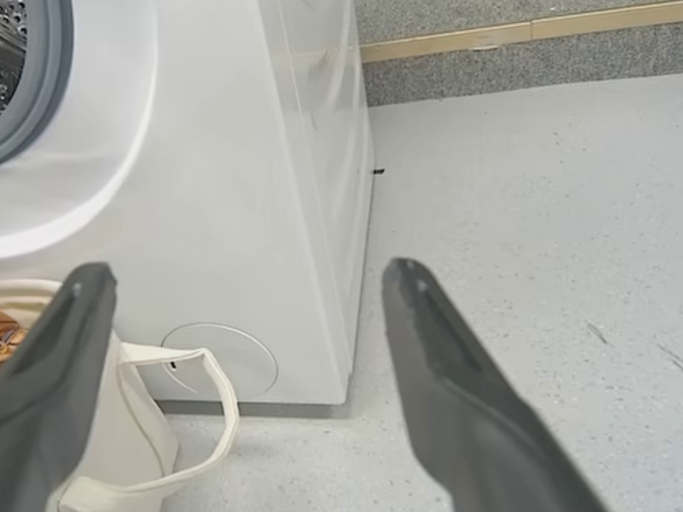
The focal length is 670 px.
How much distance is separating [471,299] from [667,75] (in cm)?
55.6

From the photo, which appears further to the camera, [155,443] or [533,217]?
[533,217]

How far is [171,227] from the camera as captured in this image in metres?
0.528

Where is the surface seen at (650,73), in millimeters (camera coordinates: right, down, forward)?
(464, -279, 1068)

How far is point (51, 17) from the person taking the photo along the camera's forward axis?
432 mm

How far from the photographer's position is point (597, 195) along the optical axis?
2.877 ft

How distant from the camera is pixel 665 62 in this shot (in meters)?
1.055

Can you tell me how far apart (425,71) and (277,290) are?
65.5 centimetres

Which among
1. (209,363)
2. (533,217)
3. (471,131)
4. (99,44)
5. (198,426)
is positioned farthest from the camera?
(471,131)

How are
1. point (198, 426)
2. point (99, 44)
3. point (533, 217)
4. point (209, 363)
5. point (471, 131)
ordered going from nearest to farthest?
1. point (99, 44)
2. point (209, 363)
3. point (198, 426)
4. point (533, 217)
5. point (471, 131)

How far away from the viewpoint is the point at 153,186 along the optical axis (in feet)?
1.649

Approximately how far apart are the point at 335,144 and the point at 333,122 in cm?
2.3

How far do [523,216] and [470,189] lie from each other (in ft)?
0.286

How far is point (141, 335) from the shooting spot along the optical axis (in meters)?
0.614

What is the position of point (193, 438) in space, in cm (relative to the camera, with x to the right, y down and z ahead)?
(-14.7, 17.9, 67.1)

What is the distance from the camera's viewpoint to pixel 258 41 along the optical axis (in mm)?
419

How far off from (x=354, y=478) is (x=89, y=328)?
1.865ft

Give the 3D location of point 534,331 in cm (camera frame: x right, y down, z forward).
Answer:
(19.1, 7.4, 72.7)

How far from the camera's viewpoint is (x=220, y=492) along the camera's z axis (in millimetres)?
632

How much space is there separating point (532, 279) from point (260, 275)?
1.170 ft

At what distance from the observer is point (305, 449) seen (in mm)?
655

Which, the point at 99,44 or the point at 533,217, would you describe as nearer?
the point at 99,44

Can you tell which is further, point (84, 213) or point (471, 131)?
point (471, 131)
